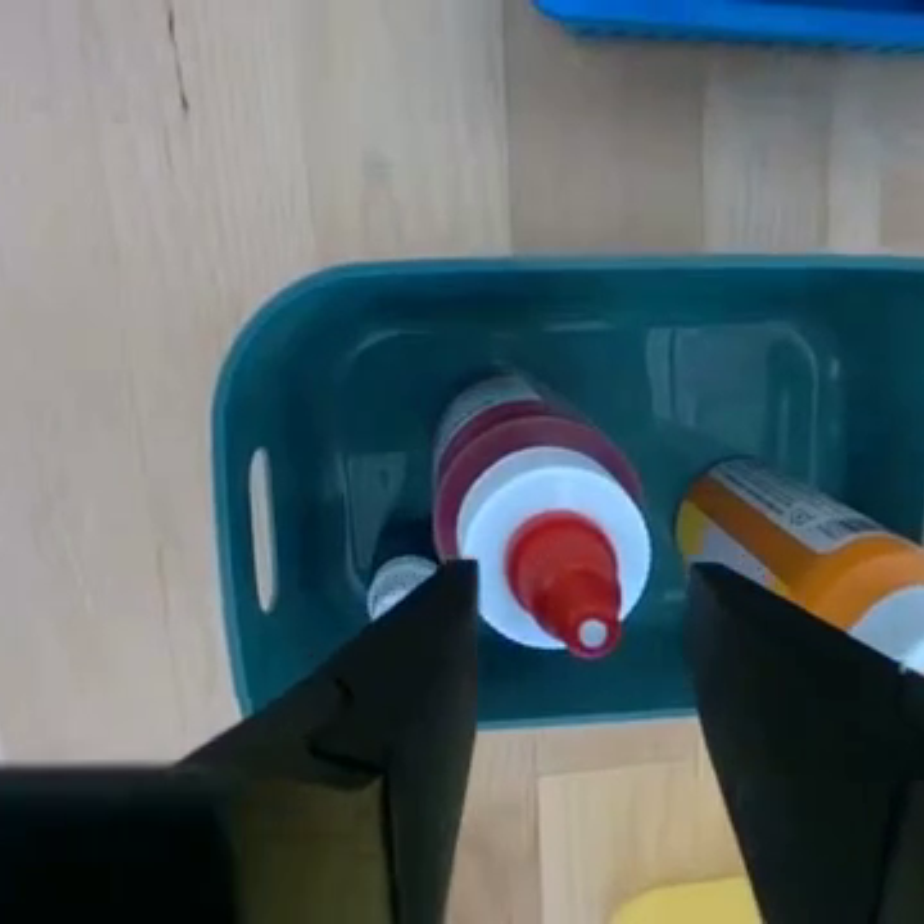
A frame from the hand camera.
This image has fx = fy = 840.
forward gripper travel left to the teal tray at 286,409 - 7.7 cm
the red bottle at 532,535 distance along gripper axis - 0.6 cm
lateral correction for the teal tray at 286,409 - Left
the red bottle at 532,535 offset above or below gripper aim (wrist camera) - Up 0.6 cm
the teal tray at 286,409 vertical alignment error from the gripper's centerline, hand camera - Up 0.2 cm
